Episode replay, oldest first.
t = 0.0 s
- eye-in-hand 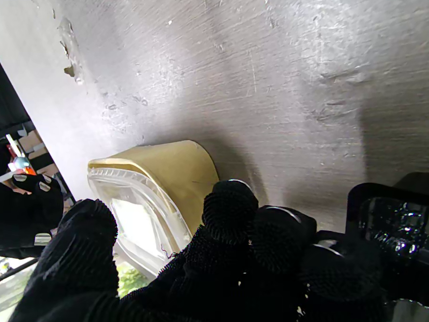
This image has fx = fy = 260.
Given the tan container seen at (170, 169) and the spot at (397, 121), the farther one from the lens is the tan container seen at (170, 169).
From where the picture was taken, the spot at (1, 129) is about 57.8 inches away.
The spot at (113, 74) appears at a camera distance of 10.1 inches.
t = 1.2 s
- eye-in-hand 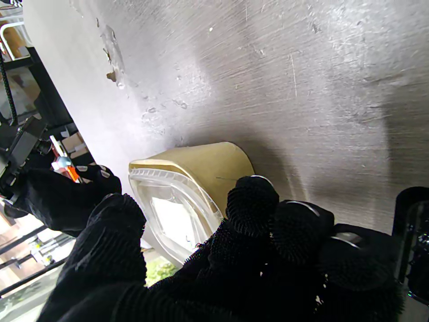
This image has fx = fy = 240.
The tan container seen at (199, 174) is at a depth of 7.0 inches.
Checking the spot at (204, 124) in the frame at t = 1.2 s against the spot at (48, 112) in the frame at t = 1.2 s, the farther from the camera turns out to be the spot at (48, 112) in the frame at t = 1.2 s.
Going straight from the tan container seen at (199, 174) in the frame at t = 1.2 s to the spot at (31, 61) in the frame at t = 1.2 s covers 69.2 inches.
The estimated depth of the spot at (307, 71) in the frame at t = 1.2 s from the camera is 5.4 inches.
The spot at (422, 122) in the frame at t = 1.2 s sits 4.3 inches from the camera.
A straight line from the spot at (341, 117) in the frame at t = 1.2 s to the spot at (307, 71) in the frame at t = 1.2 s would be 1.2 inches long.
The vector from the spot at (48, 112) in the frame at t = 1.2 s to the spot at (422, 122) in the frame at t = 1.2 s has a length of 77.0 inches.
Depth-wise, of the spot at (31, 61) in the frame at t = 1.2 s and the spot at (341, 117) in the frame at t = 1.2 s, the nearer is the spot at (341, 117) in the frame at t = 1.2 s.
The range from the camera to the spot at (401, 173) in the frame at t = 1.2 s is 4.9 inches.
